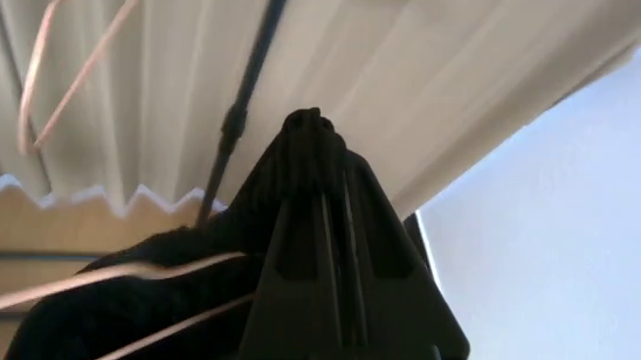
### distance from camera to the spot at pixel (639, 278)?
884 mm

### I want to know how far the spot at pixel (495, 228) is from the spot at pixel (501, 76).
486 mm

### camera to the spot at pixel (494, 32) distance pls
846 mm

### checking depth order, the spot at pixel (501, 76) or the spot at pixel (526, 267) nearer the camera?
the spot at pixel (501, 76)

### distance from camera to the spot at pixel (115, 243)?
1124 mm

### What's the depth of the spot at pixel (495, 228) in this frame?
1198 mm

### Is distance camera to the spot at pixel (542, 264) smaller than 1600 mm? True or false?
true

